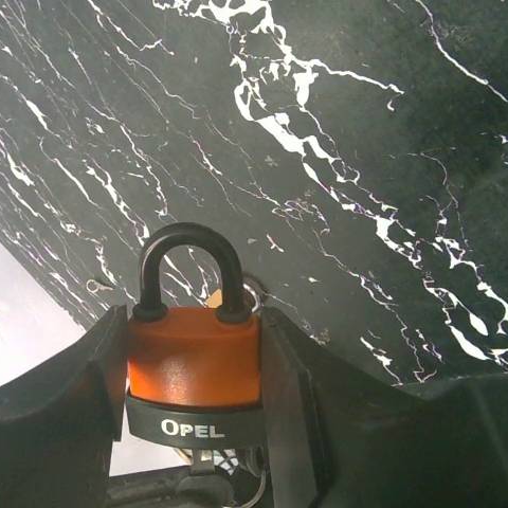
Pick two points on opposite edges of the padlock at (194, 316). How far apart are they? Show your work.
Physical size ~ 7.1 cm
Edges: (194, 223), (194, 448)
Size in the image = 448 - 223 = 225 px
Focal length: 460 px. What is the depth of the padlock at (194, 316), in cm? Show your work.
Depth = focal length * physical size / size in the image = 460 * 7.1 / 225 = 14.5 cm
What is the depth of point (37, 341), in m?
0.759
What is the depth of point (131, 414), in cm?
15.0
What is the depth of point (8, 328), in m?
0.746
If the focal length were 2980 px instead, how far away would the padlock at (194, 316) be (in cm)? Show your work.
Depth = focal length * physical size / size in the image = 2980 * 7.1 / 225 = 94.0 cm
